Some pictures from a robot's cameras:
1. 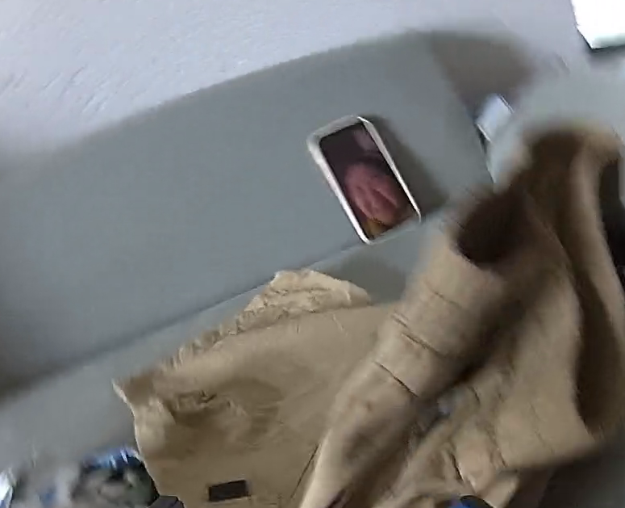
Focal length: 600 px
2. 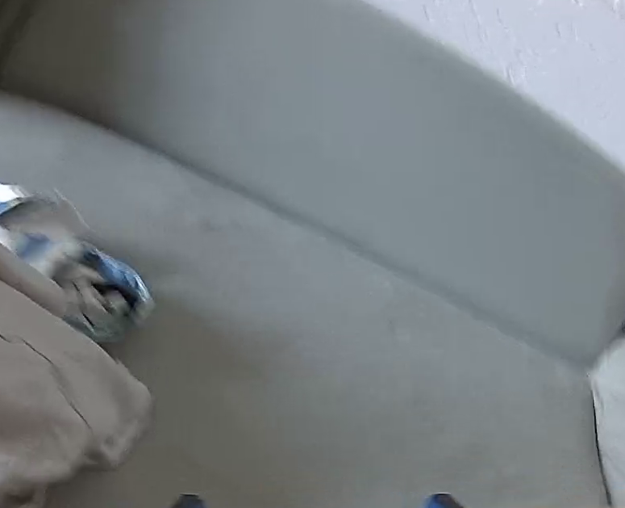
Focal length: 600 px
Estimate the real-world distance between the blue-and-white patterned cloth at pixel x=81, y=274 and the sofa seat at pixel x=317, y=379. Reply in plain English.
That's roughly 18.7 cm.
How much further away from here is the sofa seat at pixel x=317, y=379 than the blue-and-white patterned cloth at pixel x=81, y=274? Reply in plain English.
It's 5.7 cm farther away.
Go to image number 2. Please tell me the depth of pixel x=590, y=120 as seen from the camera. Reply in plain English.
Somewhere near 75.9 cm.
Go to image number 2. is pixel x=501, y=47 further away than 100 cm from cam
Nope.
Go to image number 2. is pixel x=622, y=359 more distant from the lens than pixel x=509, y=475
Yep.
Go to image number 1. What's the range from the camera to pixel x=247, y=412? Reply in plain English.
Roughly 43.7 cm.
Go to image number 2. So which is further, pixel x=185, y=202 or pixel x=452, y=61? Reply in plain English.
Pixel x=452, y=61, by depth.
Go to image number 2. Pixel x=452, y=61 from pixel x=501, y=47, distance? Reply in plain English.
approx 11.3 cm
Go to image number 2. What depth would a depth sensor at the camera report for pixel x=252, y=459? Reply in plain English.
It's about 34.4 cm away.
